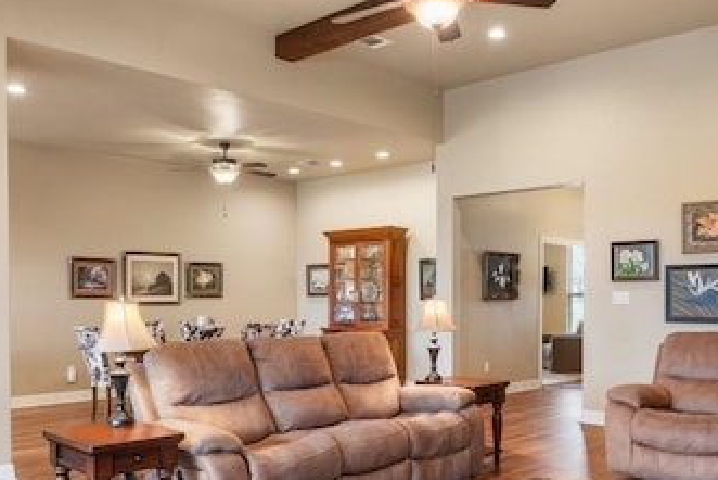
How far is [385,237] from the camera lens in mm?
9433

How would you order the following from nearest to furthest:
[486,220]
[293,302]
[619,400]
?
[619,400] → [486,220] → [293,302]

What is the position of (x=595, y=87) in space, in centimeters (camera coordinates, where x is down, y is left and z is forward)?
(-138, -219, 693)

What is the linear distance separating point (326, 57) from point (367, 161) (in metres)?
2.74

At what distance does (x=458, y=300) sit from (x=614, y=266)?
6.69ft

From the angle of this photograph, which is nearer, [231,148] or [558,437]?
[558,437]

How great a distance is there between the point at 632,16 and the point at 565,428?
351 centimetres

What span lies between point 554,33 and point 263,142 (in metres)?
3.38

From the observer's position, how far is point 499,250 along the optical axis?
29.0 feet

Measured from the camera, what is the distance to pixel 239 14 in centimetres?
599

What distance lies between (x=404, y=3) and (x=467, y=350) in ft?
16.9

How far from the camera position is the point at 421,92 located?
7892 millimetres

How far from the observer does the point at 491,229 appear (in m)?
8.69

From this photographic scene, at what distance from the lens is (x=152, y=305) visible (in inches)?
366

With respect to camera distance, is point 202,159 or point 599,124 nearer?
point 599,124

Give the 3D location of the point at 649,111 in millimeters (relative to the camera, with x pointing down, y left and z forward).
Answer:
(-1106, -2567, 6581)

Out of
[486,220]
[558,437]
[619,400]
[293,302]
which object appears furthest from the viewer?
[293,302]

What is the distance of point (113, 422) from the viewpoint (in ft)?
10.9

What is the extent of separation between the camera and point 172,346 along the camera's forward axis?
3902mm

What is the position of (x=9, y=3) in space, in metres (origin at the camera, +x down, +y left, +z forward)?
(-1.49, 2.24, 4.93)

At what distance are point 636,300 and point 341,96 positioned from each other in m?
3.30

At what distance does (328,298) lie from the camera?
10.3 metres
